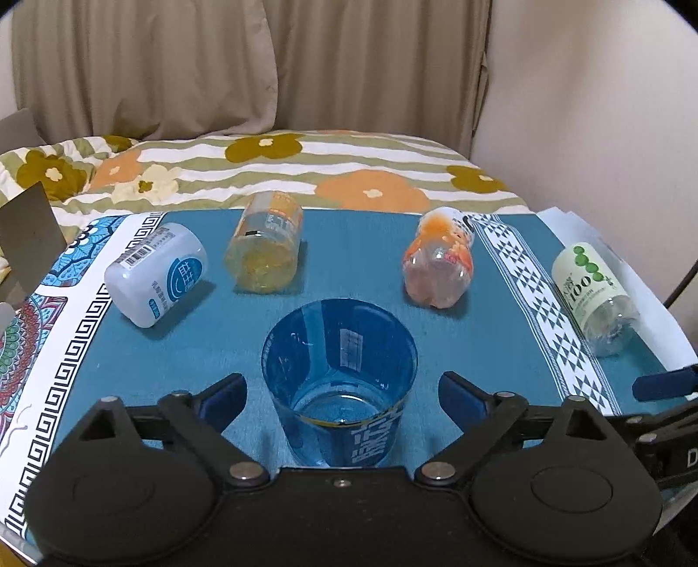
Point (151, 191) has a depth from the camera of 79.8 cm.
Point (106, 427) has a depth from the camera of 7.5 cm.
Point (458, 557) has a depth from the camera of 3.8 cm.
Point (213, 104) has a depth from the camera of 107.3 cm.
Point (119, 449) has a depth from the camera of 5.8 cm.
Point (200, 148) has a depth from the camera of 94.6 cm.
